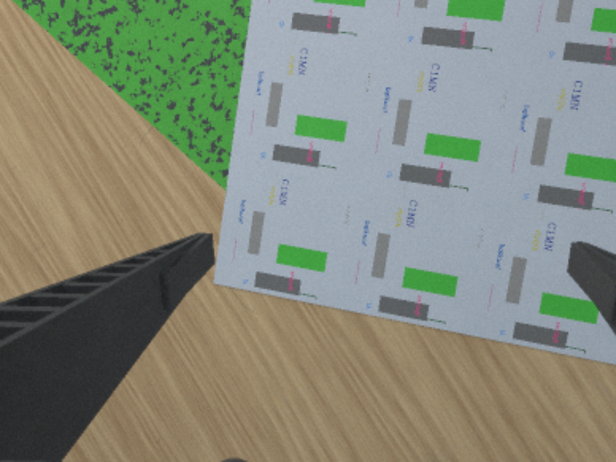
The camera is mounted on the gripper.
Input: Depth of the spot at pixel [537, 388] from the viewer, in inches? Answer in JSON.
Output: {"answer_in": 7.0}
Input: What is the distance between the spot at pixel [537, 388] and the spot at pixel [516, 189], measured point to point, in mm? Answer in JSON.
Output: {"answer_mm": 81}
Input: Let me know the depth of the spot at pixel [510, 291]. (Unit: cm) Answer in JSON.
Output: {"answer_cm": 17.7}
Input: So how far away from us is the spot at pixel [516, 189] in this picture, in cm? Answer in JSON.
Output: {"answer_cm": 17.4}
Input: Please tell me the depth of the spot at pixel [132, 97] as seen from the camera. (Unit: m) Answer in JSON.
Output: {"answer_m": 0.227}
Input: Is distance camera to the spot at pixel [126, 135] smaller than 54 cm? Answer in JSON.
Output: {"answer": true}
